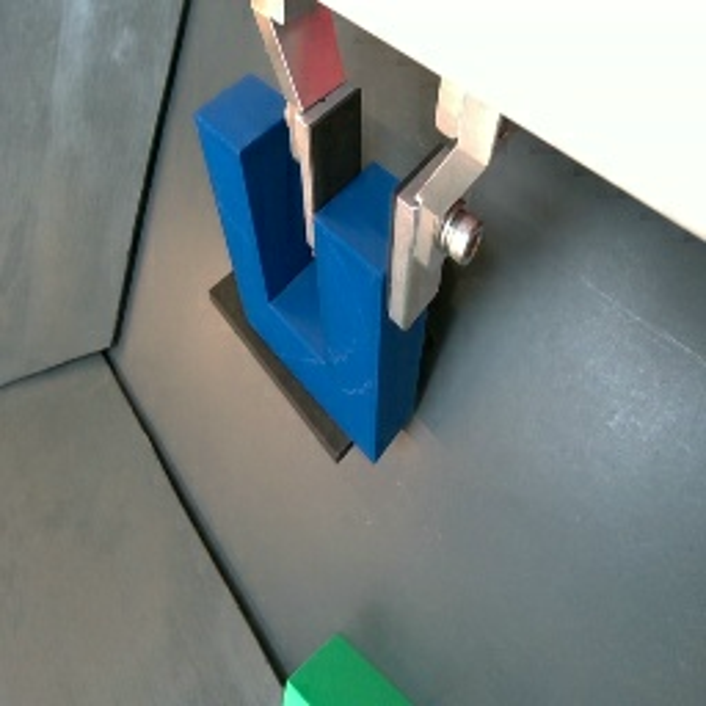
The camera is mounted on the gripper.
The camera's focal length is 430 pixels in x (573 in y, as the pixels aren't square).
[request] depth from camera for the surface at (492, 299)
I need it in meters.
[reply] 0.20 meters from the camera.
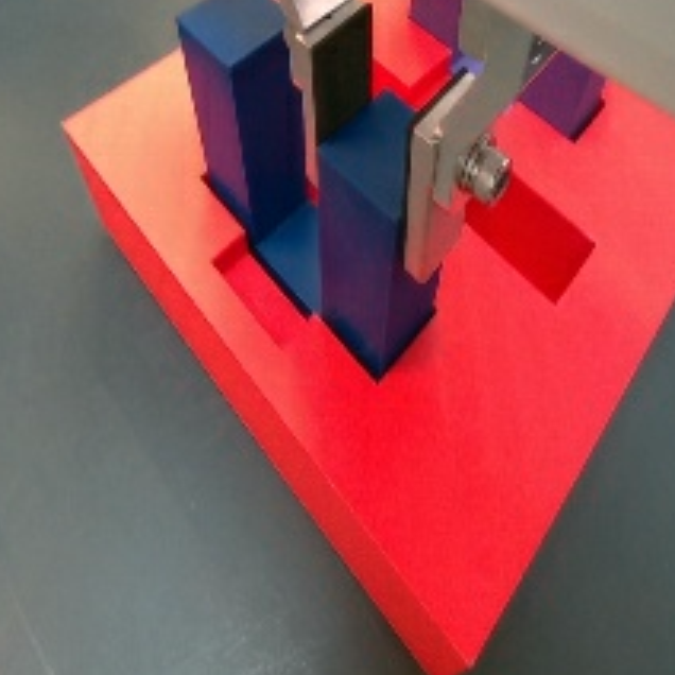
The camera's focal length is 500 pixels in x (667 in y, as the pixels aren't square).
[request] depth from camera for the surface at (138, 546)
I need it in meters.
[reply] 0.20 meters from the camera.
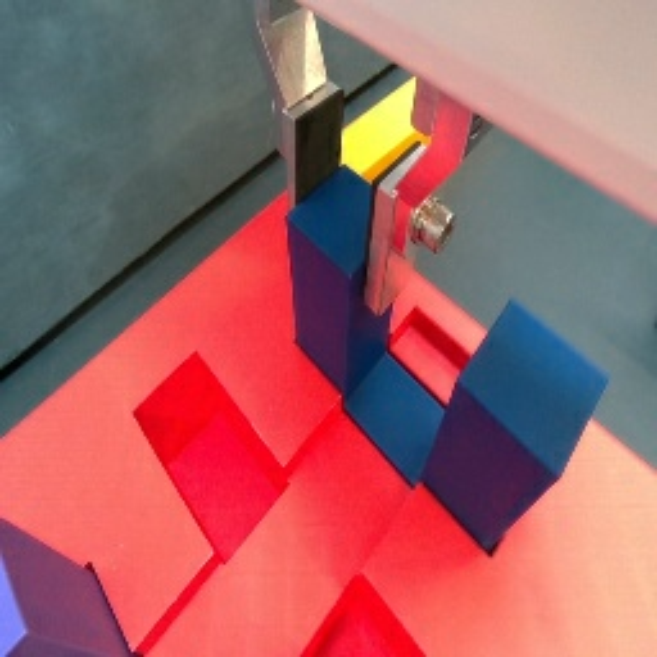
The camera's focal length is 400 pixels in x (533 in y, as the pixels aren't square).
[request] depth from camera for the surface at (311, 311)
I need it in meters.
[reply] 0.17 meters from the camera.
